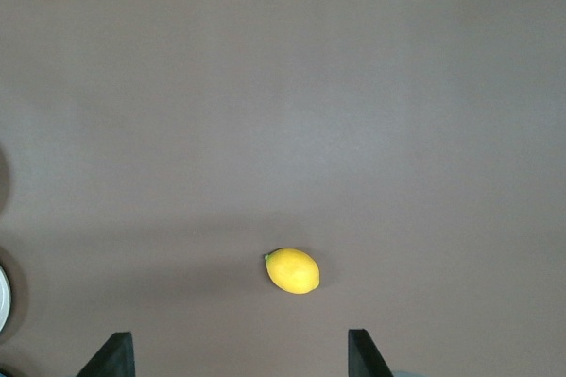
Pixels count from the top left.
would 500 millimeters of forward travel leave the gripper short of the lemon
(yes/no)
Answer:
No.
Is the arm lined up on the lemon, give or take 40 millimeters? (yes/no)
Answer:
No.
